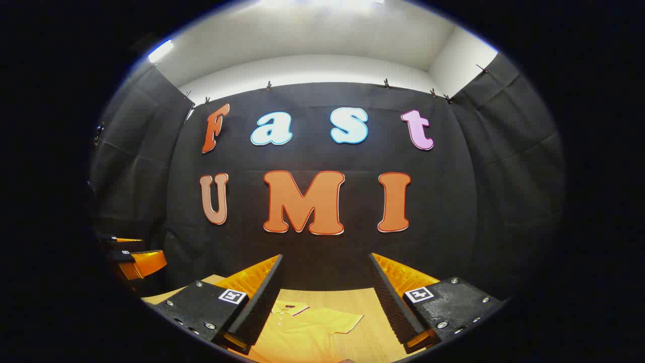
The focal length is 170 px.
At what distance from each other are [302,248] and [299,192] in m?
0.279

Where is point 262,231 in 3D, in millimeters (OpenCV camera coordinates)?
(-271, 229, 656)

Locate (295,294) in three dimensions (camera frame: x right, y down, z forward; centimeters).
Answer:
(-13.5, 60.1, 60.8)

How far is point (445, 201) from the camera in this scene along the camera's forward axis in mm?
661

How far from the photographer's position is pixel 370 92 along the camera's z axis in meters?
0.734

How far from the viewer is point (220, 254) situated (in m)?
0.645

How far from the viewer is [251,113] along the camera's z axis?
2.324 ft

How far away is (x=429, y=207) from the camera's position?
2.165ft

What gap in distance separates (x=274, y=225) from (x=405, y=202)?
0.595 metres

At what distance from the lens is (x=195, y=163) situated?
2.239 ft

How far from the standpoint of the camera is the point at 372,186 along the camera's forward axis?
673 millimetres

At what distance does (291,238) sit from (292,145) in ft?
1.514

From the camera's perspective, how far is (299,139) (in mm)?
698

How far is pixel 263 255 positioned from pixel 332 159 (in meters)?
0.588
